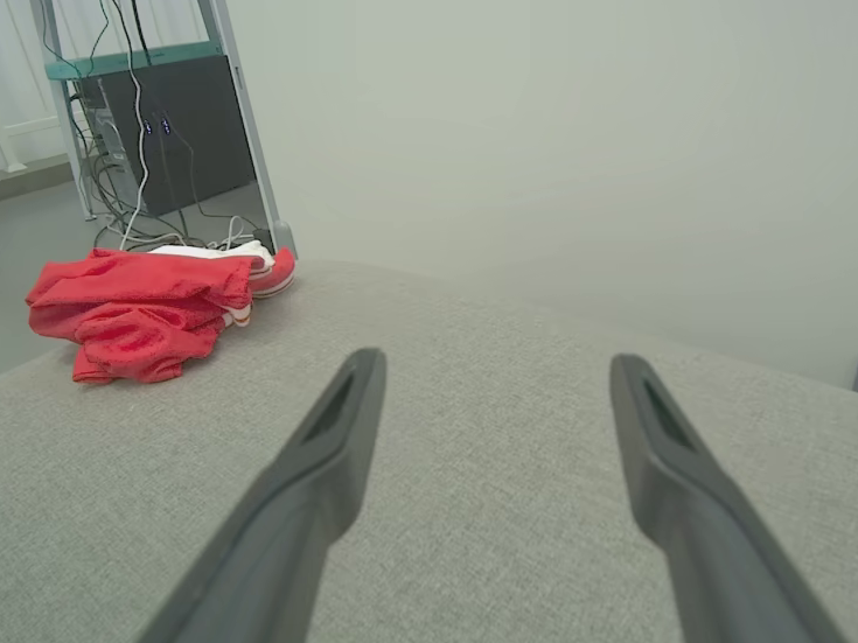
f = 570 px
Q1. Which half of the photo could be discarded by mistake without losing the red cloth at x=134, y=303, left or right?
A1. right

Q2. If I push the red cloth at x=134, y=303 from its right side, will it move away from the centre or toward the centre of the photo?
A2. away from the centre

